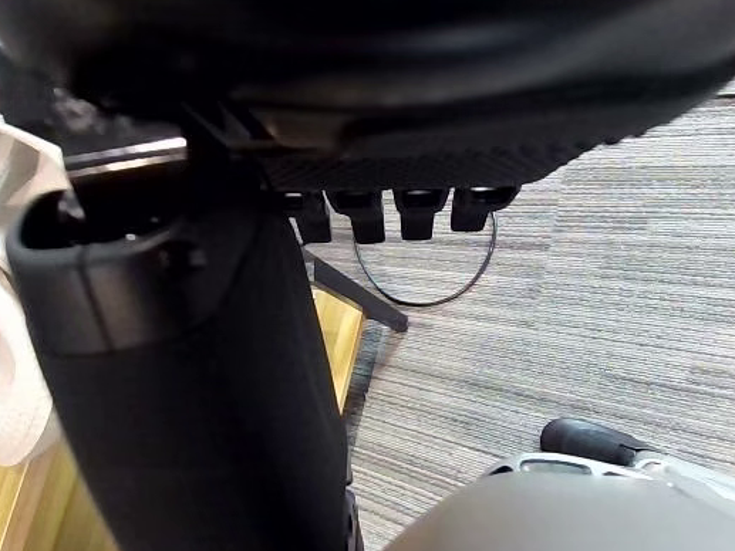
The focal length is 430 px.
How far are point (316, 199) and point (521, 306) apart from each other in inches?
21.89

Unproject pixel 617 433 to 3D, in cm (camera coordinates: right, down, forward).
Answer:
(29.3, 18.6, 48.9)

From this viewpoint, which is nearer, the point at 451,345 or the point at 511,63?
the point at 511,63

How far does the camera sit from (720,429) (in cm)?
45.7

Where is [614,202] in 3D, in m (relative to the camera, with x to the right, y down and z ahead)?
(0.333, -0.098, 0.582)

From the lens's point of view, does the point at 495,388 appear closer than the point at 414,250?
Yes

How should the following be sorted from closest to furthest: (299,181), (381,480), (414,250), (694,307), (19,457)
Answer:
(299,181), (19,457), (694,307), (381,480), (414,250)

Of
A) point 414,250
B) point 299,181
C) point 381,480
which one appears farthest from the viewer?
point 414,250

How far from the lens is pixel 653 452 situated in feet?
1.54

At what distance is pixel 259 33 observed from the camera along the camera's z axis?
0.146 feet

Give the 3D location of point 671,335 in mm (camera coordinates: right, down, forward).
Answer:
(362, 72, 504)

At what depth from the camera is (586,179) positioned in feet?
2.00

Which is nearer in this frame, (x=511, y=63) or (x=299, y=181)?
(x=511, y=63)

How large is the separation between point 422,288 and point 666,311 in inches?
12.48

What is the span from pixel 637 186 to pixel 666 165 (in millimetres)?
43

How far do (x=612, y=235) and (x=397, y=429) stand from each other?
1.312 ft

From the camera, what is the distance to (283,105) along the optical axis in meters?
0.05

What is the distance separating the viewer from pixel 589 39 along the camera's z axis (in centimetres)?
4.5

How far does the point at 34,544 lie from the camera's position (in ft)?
0.87

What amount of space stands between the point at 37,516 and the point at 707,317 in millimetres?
658

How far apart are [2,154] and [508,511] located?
35.8cm

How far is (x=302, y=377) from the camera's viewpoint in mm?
63

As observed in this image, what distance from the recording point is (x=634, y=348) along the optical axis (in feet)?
1.69
